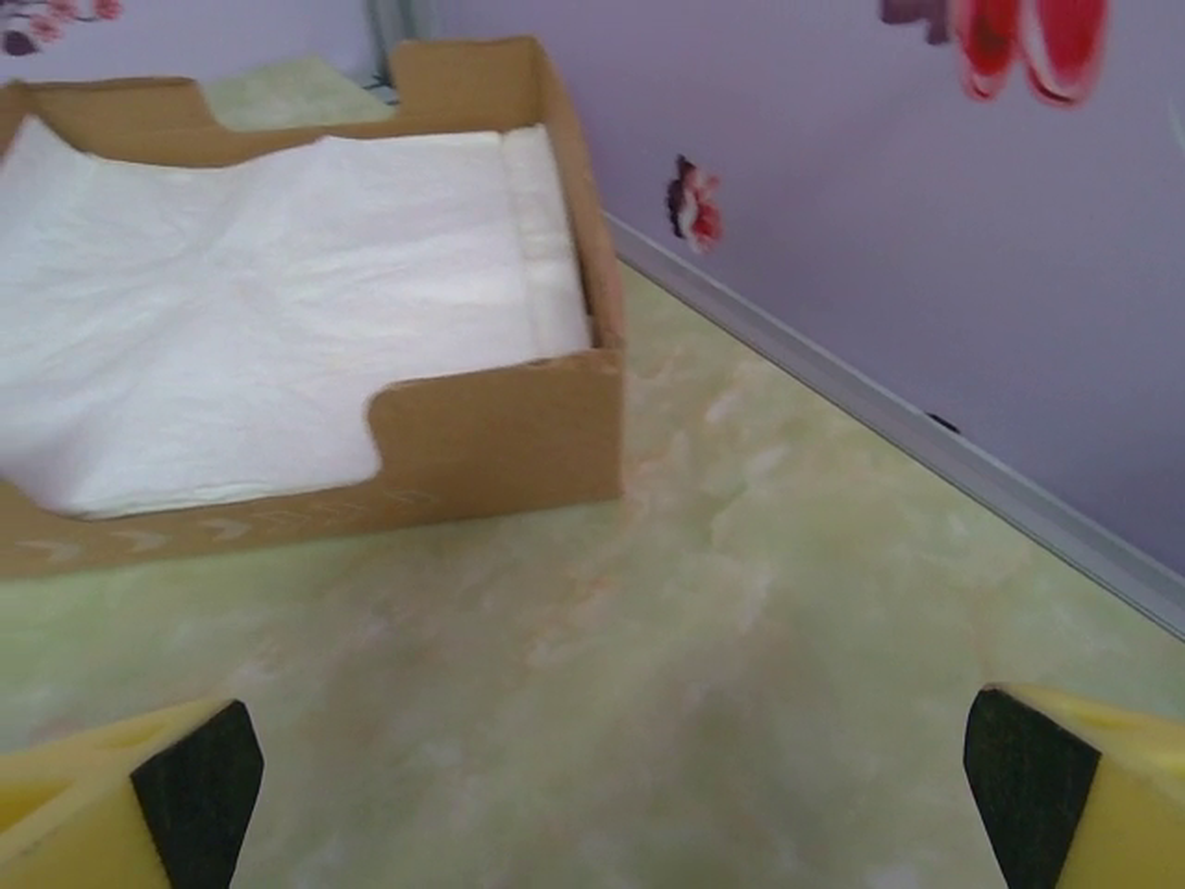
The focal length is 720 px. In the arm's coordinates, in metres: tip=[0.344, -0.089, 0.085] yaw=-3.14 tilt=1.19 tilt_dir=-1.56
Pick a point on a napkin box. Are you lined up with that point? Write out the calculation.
Napkin box: pixel (278, 334)
Spot straight below the gripper: (621, 872)
Offset right in the picture ≈ -0.102 m
Offset up in the picture ≈ 0.141 m
Picture right, in the arm's axes = (cos(yaw), sin(yaw)) = (cos(-3.14), sin(-3.14)) = (-1.000, -0.002)
Picture up, in the arm's axes = (-sin(yaw), cos(yaw)) = (0.002, -1.000)
Move = offset right · picture right + offset up · picture up = -0.102 · (-1.000, -0.002) + 0.141 · (0.002, -1.000) = (0.102, -0.141) m
Goal = tip + move = (0.344, -0.089) + (0.102, -0.141) = (0.446, -0.230) m
Length of the move = √(0.102² + (-0.141)²) = 0.174 m
Lined up (within 0.02 m)? 0.174 ≥ 0.02, so no
